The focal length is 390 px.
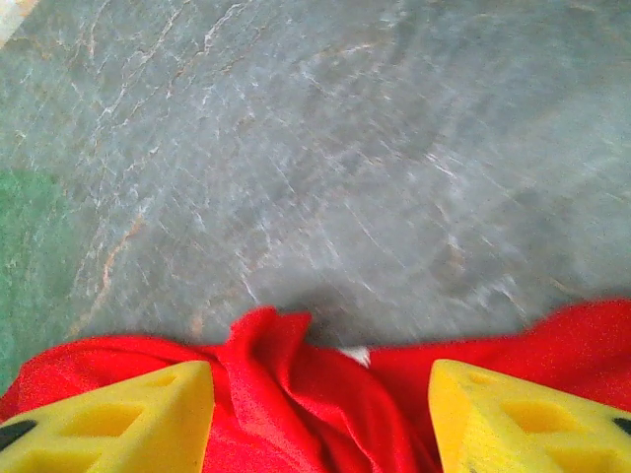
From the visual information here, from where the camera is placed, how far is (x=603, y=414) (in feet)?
0.21

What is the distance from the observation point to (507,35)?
7.12 inches

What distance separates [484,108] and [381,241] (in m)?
0.09

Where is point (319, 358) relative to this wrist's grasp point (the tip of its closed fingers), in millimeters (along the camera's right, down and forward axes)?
(0, 35, 123)

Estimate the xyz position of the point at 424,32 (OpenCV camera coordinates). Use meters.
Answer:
(0.054, -0.105, 0.199)

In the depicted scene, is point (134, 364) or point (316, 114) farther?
point (134, 364)

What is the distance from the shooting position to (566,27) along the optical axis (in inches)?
6.68

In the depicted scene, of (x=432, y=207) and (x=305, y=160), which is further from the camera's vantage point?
(x=305, y=160)

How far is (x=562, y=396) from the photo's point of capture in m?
0.07

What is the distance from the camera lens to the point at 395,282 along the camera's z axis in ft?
0.70

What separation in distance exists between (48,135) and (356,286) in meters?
0.34

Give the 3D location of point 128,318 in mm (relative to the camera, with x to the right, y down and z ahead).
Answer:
(-162, 73, 325)

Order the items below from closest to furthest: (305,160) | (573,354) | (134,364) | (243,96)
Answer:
(573,354)
(305,160)
(243,96)
(134,364)

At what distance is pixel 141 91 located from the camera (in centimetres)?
30.4

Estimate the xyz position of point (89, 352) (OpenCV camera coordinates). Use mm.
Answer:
(-194, 100, 322)

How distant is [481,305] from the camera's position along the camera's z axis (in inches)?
7.56

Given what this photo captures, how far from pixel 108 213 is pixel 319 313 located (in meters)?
0.22

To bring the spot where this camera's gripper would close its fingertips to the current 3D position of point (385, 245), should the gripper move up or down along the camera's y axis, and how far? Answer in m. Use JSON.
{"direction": "up", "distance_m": 0.028}

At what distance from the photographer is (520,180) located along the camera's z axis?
0.594 ft

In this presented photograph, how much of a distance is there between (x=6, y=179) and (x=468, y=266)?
476 mm

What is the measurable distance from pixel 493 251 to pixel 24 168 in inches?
17.72

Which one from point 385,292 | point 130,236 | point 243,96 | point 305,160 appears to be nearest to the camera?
point 385,292

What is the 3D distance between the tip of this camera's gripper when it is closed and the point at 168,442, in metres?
0.04

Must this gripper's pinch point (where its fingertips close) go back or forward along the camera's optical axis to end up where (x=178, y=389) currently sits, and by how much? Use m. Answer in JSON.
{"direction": "back", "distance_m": 0.018}

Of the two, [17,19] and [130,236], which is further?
[17,19]

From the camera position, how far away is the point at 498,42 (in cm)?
18.3

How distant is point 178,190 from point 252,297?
10.1 cm
